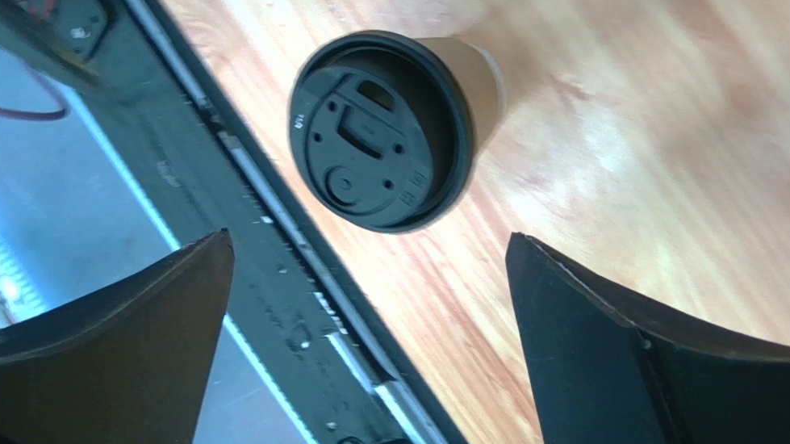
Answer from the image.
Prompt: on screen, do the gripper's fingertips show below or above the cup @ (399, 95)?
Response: Below.

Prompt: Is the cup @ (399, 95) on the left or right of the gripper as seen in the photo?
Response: Right.

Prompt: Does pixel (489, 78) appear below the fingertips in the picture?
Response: Nope.

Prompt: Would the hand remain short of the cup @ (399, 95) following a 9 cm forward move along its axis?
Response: Nope.

